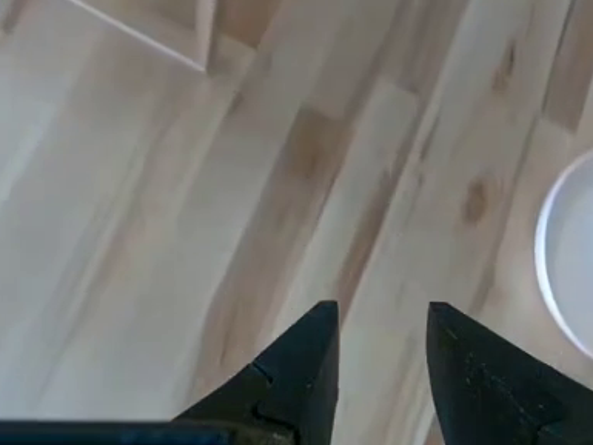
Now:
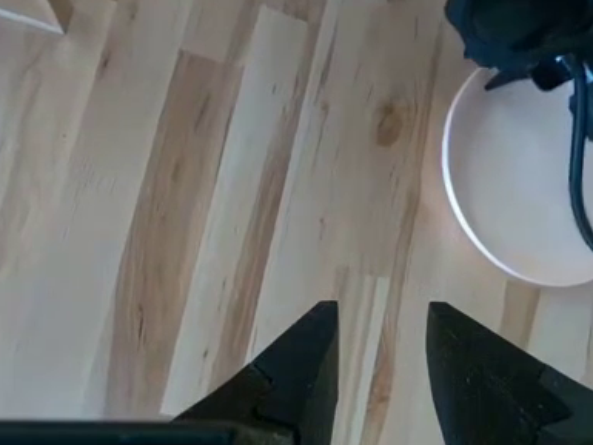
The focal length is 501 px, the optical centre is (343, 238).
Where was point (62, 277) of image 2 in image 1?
[162, 295]
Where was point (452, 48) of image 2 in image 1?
[543, 141]
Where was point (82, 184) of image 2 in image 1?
[196, 211]
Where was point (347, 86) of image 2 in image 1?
[444, 162]
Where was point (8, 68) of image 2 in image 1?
[152, 95]
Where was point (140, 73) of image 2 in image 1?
[265, 118]
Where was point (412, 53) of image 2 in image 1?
[505, 140]
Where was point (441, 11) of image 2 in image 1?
[537, 106]
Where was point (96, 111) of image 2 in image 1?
[220, 147]
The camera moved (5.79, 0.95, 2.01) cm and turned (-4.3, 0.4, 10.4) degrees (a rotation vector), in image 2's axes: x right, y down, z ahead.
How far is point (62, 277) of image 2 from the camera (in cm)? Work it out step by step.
In image 1: (162, 295)
Lens distortion: small
With the camera's turn undone = (162, 295) rotated by (4.3, -0.4, -10.4) degrees = (169, 289)
Shift in x = 169 − 62 = 107 px
Pixels from centre = 169 − 343 = -174 px
Depth = (focal length × move right − pixels from centre × move ahead) / shift = (501 × 5.79 − (-174) × 2.01) / 107 = (2900.79 − (-349.74)) / 107 = 3250.53 / 107 = 30.4 cm
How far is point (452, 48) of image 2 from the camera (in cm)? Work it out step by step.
In image 1: (543, 141)
Lens distortion: small
With the camera's turn undone = (543, 141) rotated by (4.3, -0.4, -10.4) degrees = (518, 67)
Shift in x = 518 − 452 = 66 px
Pixels from centre = 518 − 343 = 175 px
Depth = (focal length × move right − pixels from centre × move ahead) / shift = (501 × 5.79 − 175 × 2.01) / 66 = (2900.79 − 351.75) / 66 = 2549.04 / 66 = 38.6 cm
